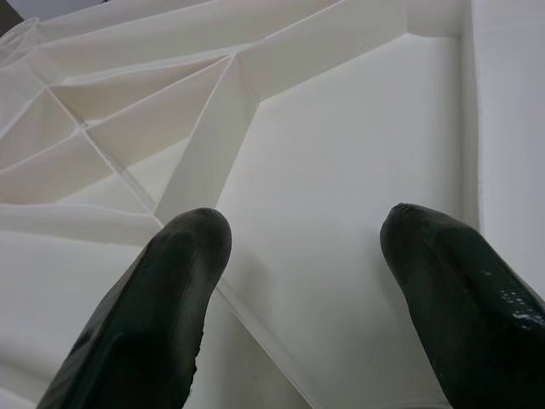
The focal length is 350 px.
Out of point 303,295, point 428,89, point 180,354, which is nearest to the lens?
point 180,354

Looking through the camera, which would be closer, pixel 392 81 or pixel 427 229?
pixel 427 229

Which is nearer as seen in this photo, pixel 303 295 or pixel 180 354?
pixel 180 354

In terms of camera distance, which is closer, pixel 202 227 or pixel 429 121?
pixel 202 227

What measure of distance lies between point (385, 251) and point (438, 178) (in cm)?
5.4

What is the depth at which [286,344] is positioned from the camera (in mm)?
112

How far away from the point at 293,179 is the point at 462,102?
0.085 meters

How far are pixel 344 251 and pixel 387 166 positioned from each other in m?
0.045

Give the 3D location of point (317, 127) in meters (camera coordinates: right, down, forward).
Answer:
(0.023, -0.041, 0.186)

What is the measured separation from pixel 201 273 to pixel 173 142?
14.5 cm

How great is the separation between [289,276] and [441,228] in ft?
0.219

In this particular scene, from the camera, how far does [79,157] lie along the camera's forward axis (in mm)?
210

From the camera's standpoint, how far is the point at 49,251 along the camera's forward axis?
0.595ft

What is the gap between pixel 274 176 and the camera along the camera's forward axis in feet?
0.569

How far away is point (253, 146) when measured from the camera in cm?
19.3

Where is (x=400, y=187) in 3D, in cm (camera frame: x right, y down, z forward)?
(5.0, -0.6, 13.8)

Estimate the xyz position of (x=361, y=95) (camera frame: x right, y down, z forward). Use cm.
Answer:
(4.7, -5.9, 18.9)

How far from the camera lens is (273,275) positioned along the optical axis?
13.2cm

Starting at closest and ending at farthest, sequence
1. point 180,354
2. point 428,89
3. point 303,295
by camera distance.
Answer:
1. point 180,354
2. point 303,295
3. point 428,89

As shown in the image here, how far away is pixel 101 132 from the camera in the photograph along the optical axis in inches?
8.33

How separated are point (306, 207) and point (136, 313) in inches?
3.99

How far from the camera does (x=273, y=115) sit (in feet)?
0.669

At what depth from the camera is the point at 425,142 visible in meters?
0.152
